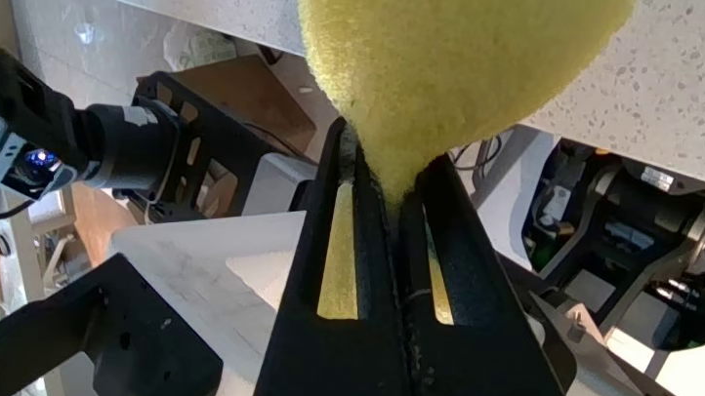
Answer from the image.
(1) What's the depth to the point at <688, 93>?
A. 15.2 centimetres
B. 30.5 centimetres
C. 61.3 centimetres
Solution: B. 30.5 centimetres
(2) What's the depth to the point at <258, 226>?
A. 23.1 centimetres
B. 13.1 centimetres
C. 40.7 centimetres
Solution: C. 40.7 centimetres
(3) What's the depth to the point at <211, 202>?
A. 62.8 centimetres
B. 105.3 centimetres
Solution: A. 62.8 centimetres
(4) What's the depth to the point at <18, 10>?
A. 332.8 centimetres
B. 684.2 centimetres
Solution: A. 332.8 centimetres
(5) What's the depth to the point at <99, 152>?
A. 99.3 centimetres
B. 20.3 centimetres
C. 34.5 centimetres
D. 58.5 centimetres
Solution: D. 58.5 centimetres
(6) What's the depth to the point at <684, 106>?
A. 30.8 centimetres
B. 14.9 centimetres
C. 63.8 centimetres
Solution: A. 30.8 centimetres
